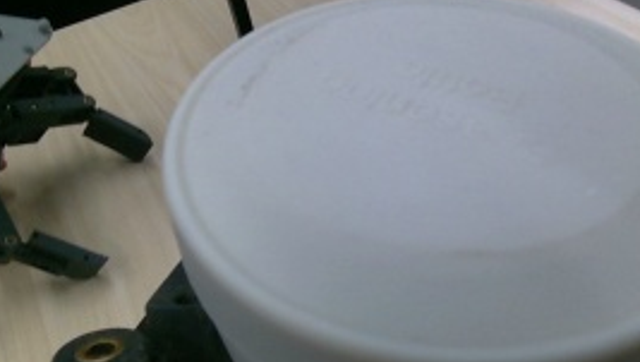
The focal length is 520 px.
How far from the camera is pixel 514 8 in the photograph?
0.079m

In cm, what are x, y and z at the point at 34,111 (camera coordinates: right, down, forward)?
(-16.7, -4.0, 32.3)

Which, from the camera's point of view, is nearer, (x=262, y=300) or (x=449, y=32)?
(x=262, y=300)

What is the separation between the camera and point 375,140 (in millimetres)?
61

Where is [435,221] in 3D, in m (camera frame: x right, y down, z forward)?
(0.012, 0.004, 0.053)

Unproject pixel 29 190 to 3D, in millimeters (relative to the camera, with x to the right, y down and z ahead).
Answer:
(-195, 7, 368)

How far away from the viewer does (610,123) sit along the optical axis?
0.061 meters

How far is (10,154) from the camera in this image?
1.306ft

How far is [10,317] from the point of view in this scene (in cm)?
29.6

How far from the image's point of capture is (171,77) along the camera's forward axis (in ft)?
1.472

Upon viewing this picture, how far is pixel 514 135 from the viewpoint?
60 mm

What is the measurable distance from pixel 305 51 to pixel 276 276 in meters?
0.037

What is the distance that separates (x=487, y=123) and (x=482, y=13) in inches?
0.99

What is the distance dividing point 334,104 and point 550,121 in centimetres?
2.6

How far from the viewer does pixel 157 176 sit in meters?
0.368

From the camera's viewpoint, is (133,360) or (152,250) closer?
(133,360)

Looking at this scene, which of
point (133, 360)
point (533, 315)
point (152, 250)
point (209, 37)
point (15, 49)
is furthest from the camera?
point (209, 37)

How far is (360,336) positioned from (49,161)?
0.396 meters

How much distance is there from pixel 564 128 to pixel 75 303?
0.299 metres

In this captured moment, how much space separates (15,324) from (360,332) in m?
0.307

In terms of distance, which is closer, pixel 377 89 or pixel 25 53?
pixel 377 89

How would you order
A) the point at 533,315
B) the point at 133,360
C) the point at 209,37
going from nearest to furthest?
the point at 533,315
the point at 133,360
the point at 209,37

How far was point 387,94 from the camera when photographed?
0.067 m
